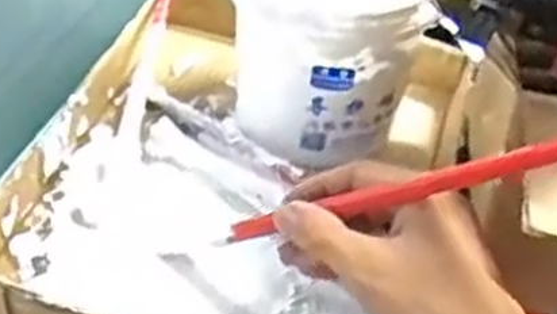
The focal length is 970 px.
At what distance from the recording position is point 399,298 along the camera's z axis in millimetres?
418

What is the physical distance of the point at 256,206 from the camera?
0.578 metres

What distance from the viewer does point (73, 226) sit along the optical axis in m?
0.558

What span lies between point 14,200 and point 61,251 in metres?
0.039

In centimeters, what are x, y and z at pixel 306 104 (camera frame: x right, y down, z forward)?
(1.6, -3.1, 58.7)

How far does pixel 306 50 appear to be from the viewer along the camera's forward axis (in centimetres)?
56.2

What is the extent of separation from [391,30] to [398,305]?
194 mm

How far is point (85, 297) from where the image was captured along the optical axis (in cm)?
52.5

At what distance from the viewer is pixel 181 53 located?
0.685 metres

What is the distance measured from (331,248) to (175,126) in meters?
0.212

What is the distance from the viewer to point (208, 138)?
61.4 centimetres

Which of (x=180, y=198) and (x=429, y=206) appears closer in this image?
(x=429, y=206)

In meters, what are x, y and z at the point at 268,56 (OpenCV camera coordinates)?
(-0.006, -0.060, 0.584)

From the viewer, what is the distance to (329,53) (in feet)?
1.823

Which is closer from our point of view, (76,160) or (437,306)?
(437,306)

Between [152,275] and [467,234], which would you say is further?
[152,275]

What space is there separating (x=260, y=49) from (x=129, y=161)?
0.107 m

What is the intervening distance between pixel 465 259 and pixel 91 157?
10.67 inches

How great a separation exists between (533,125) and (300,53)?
156 millimetres

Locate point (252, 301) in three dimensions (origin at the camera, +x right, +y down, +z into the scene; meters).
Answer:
(-0.015, 0.078, 0.530)

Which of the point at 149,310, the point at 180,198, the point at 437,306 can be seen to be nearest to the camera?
the point at 437,306

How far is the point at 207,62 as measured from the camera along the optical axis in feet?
2.242

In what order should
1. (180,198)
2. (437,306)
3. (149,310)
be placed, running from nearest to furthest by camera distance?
(437,306) → (149,310) → (180,198)
